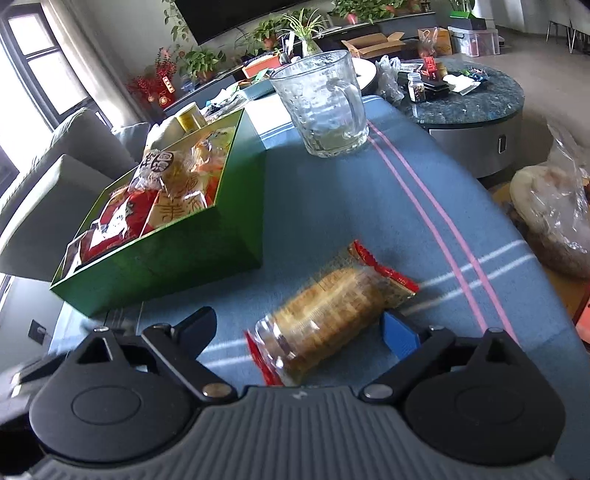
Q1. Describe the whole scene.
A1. A gripper with two black pads reaches over a table with a blue striped cloth, where a wrapped snack with red ends lies near a green box of packets and a clear glass mug. Behind the table are a grey sofa, potted plants, a dark screen and a round dark table with various items on it.

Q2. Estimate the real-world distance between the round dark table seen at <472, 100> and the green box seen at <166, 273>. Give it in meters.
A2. about 0.837 m

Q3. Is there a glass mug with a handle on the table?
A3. Yes, a clear glass mug with a handle is standing on the table.

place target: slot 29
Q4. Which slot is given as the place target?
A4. The place target is slot 29.

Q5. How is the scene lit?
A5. Bright daylight comes in through the window on the left, which looks washed out.

